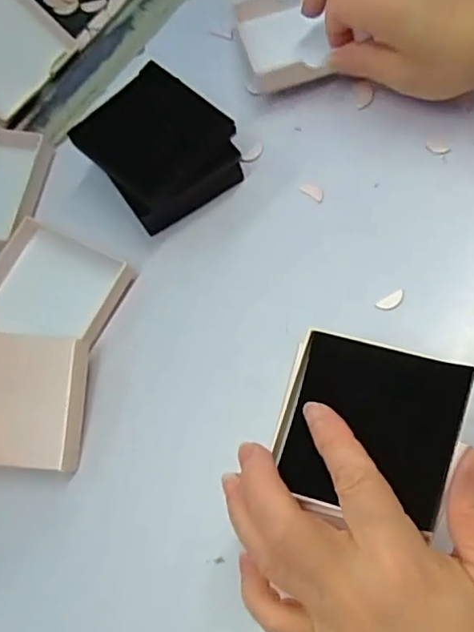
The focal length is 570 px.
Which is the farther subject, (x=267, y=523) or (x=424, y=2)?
(x=424, y=2)

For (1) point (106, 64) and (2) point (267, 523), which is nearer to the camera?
(2) point (267, 523)

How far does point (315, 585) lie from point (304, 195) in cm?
25.5

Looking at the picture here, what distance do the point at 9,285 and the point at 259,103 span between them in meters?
0.20

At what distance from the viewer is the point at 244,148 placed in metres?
0.41

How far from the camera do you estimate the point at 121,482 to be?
13.26 inches

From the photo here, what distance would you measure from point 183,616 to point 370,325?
19.5 centimetres

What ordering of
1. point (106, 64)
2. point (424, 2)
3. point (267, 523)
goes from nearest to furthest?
point (267, 523) → point (424, 2) → point (106, 64)

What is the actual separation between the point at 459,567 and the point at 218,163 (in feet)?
0.90

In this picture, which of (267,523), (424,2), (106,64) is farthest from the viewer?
(106,64)

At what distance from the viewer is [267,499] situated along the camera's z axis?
216mm

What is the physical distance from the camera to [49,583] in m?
0.32

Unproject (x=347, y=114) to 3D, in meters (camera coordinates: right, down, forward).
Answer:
(0.080, -0.131, 0.406)

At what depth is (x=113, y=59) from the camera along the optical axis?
0.46 metres

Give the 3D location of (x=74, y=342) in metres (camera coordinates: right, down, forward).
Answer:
(-0.087, 0.019, 0.346)

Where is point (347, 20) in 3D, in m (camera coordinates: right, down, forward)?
(0.071, -0.171, 0.370)

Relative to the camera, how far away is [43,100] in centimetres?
45.6

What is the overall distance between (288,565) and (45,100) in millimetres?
374

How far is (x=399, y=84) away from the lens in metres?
0.37

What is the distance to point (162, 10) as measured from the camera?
0.47 metres

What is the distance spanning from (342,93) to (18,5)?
22.6 cm

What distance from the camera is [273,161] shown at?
1.312ft
